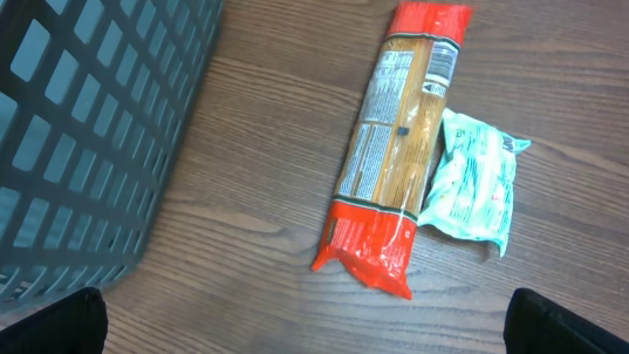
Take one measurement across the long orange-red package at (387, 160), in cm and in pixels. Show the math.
Actual span ≈ 28.4 cm
Edges: (362, 281), (421, 3)
Apparent span = √((421 - 362)² + (281 - 3)²) = 284 px
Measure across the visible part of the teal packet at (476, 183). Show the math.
Actual span ≈ 6.6 cm
Edges: (436, 173), (512, 192)
Apparent span = √((512 - 436)² + (192 - 173)²) = 78 px
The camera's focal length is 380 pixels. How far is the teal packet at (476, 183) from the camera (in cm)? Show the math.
Distance from the camera = focal length · actual span / apparent span = 380 · 6.6 / 78 = 32.2 cm
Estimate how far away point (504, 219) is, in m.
0.328
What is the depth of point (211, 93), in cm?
41.6
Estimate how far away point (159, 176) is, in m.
0.352
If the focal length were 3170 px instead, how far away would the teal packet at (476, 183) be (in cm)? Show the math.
Distance from the camera = focal length · actual span / apparent span = 3170 · 6.6 / 78 = 268.2 cm
